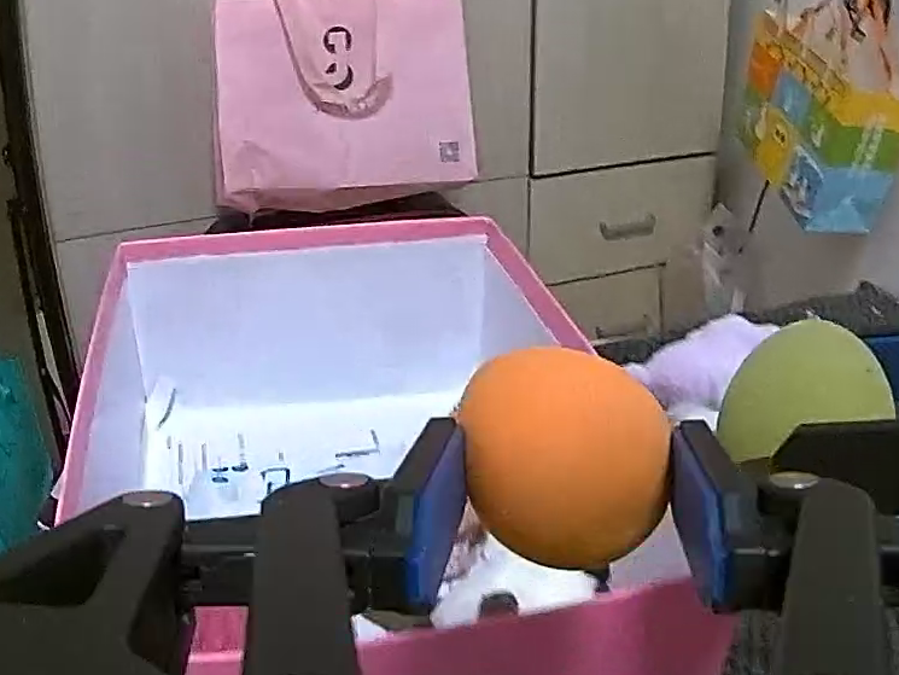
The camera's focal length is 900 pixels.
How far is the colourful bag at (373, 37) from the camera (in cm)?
112.7
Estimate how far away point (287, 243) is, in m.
0.459
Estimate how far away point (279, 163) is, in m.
1.033
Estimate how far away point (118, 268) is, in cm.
41.7
